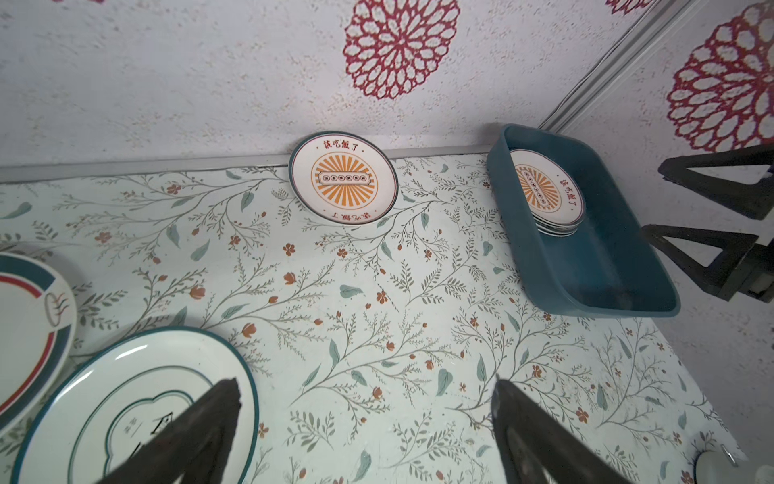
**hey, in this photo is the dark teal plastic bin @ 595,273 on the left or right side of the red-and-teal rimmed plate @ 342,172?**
Right

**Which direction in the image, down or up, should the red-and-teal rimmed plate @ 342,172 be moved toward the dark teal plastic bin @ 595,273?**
Down

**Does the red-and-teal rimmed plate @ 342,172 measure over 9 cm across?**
Yes

